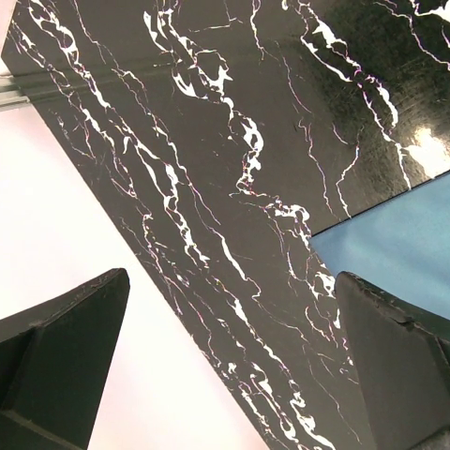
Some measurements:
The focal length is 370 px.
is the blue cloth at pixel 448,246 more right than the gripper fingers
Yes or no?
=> yes
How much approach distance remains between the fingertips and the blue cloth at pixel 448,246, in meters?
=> About 0.068 m.
